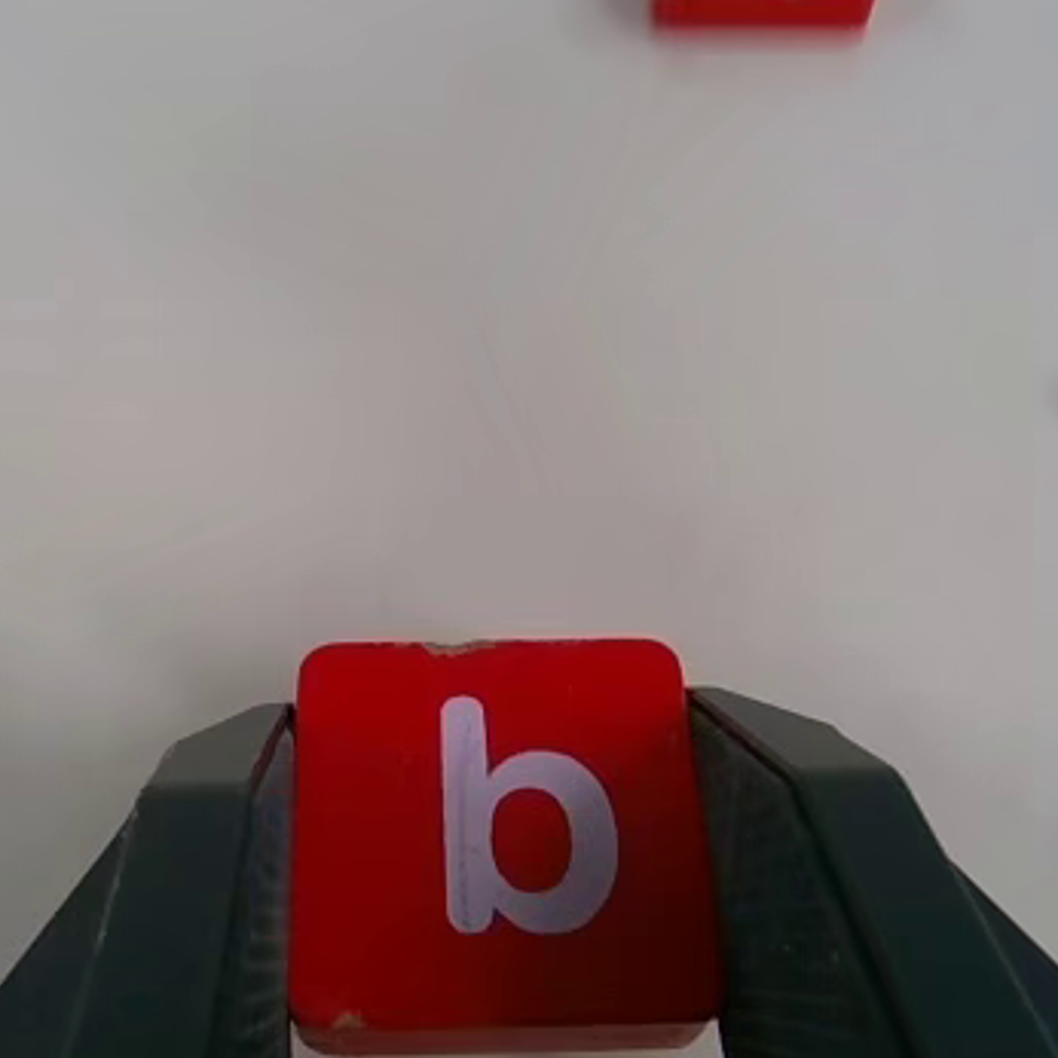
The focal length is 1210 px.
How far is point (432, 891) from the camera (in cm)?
9.1
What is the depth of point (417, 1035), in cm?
8.9
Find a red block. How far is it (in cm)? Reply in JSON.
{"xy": [503, 863], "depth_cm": 9.2}
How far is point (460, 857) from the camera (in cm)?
9.2
